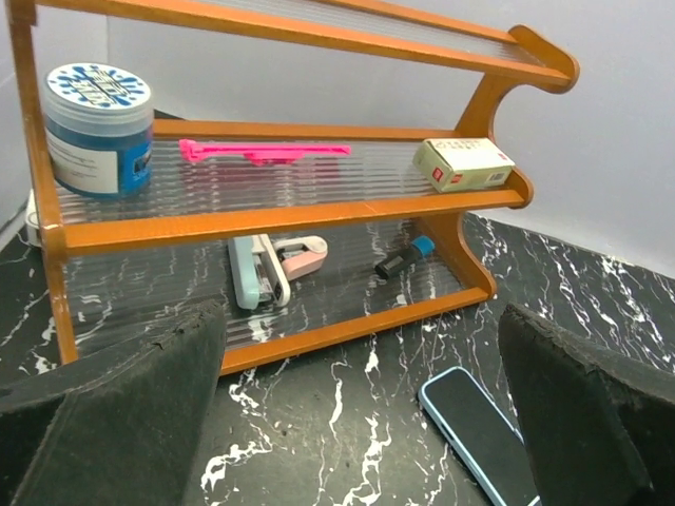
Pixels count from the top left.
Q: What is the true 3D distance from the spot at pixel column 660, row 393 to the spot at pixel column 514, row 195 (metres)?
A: About 0.496 metres.
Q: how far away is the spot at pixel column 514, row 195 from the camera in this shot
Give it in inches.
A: About 20.9 inches.
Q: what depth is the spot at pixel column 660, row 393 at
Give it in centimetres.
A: About 7.1 centimetres.
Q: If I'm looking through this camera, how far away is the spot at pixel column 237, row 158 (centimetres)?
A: About 40.6 centimetres.
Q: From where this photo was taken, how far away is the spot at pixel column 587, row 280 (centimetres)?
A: About 75.0 centimetres.
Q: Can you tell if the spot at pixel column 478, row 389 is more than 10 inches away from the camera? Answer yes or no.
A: Yes.
